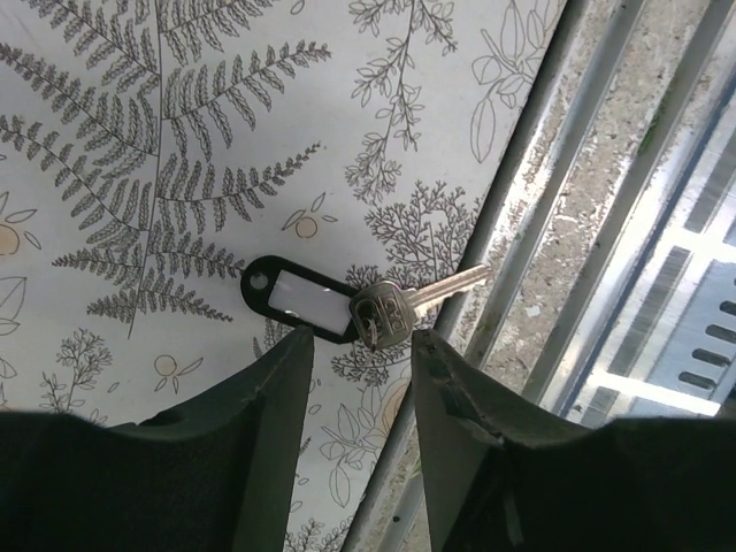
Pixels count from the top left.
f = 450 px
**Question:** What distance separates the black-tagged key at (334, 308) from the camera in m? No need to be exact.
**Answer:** It's about 0.16 meters away.

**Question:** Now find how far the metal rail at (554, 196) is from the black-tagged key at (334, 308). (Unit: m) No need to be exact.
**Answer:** About 0.09 meters.

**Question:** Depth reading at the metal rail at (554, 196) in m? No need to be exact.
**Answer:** It's about 0.16 meters away.

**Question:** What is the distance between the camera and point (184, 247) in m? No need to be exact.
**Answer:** Close to 0.15 meters.

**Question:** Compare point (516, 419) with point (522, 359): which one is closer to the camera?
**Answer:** Point (516, 419) sits closer.

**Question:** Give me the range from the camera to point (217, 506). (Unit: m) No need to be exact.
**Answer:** 0.06 meters from the camera.

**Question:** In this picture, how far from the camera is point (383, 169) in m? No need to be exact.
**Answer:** The depth is 0.15 meters.

